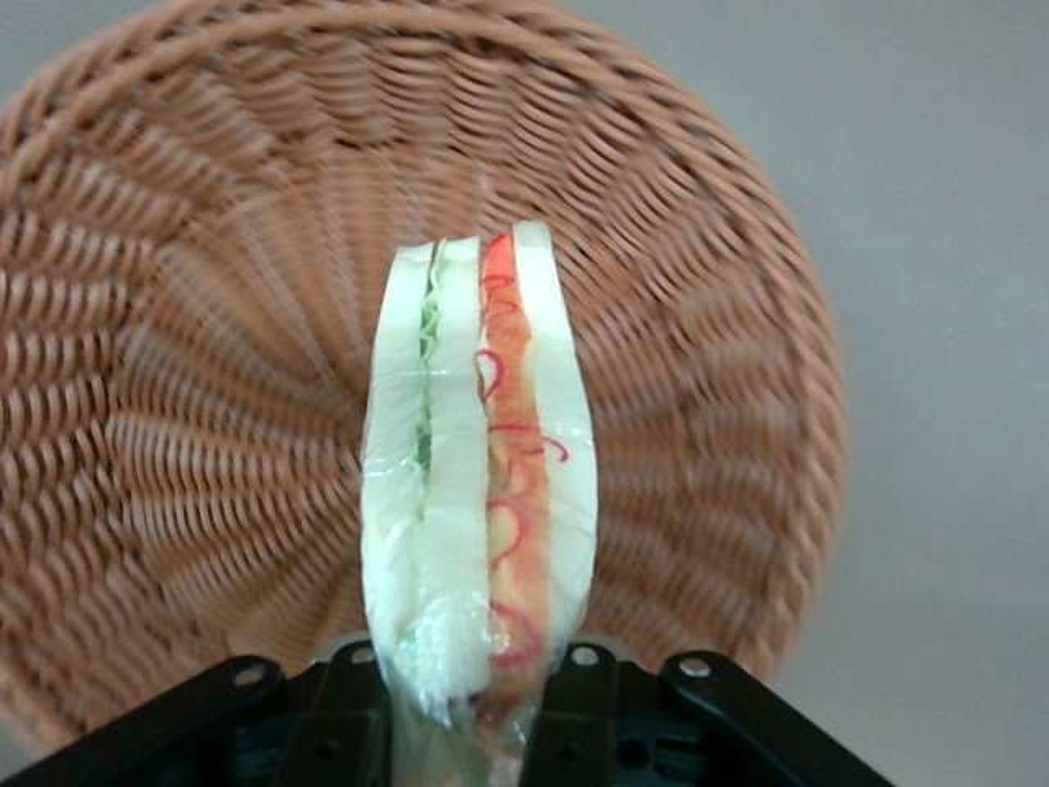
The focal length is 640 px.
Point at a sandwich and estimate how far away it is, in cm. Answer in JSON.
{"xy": [476, 476], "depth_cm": 12.6}
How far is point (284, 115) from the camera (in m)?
0.20
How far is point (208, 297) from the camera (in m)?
0.23
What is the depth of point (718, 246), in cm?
20.0
